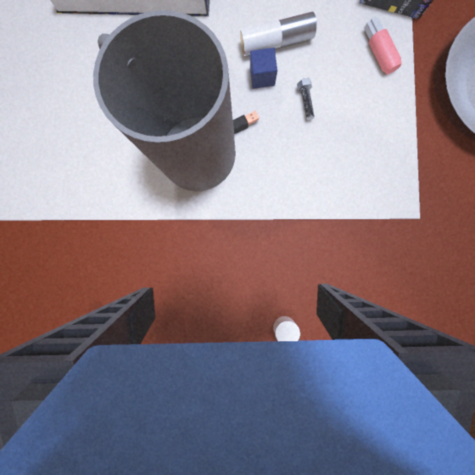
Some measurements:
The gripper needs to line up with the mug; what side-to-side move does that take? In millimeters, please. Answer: left: 53 mm
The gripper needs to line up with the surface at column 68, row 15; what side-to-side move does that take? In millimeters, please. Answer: left: 171 mm
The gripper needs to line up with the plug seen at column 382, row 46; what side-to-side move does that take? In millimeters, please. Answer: right: 139 mm
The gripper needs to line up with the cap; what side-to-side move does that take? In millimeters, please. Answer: right: 45 mm
